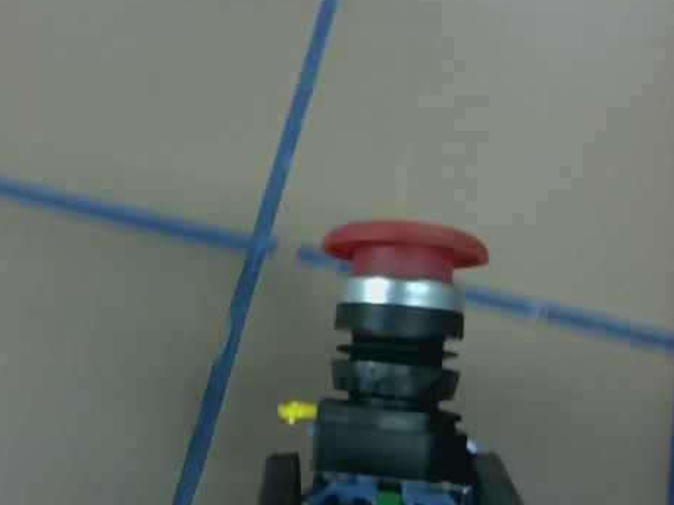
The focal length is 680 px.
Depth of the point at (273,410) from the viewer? Somewhere near 14.2 inches.
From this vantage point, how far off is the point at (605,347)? Approximately 14.8 inches.
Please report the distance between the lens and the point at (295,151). About 16.1 inches.
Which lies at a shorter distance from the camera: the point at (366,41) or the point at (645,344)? The point at (645,344) is in front.
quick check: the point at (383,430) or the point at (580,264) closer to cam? That's the point at (383,430).
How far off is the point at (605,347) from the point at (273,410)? Somewhere around 7.2 inches.
